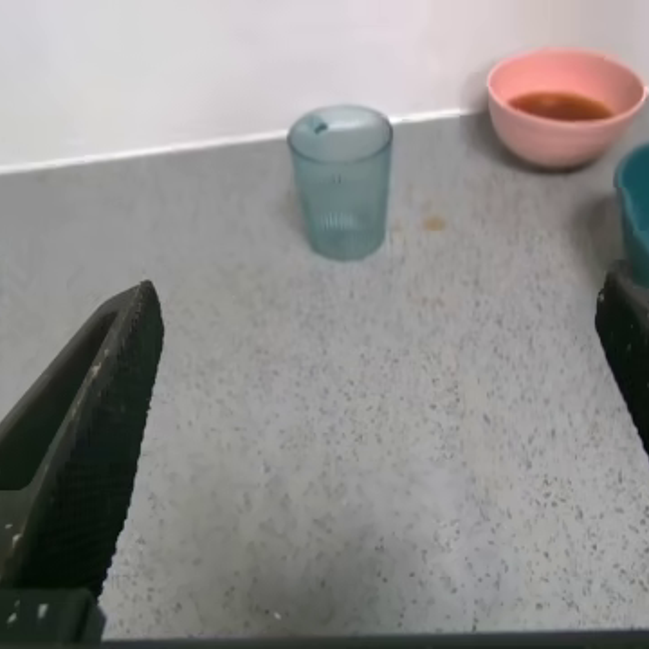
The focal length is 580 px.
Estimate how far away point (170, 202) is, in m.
0.603
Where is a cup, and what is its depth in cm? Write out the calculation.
Position in the image: (341, 136)
Edges: (334, 107), (363, 256)
Apparent size = √((363 - 334)² + (256 - 107)²) = 152 px
Real size ≈ 12.9 cm
Depth = focal length × real size / apparent size = 580 × 12.9 / 152 = 49.2 cm
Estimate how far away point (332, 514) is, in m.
0.369
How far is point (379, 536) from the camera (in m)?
0.357
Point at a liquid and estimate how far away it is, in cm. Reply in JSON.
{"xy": [566, 107], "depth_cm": 61.1}
